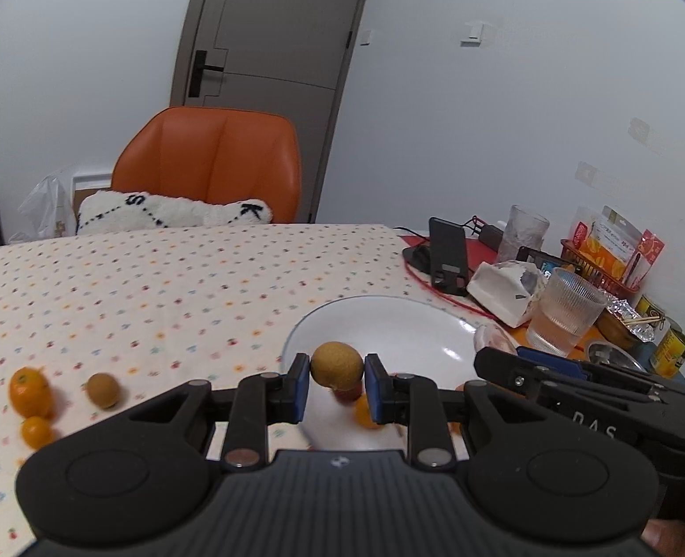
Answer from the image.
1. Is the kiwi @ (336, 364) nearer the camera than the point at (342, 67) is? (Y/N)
Y
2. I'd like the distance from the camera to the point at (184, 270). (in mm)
approx. 346 mm
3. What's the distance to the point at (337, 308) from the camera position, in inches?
approx. 11.2 in
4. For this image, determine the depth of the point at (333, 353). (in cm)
approx. 15.5 cm
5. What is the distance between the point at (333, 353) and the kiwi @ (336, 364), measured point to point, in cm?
approx. 0.7 cm
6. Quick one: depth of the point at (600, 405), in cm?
approx. 8.3 cm
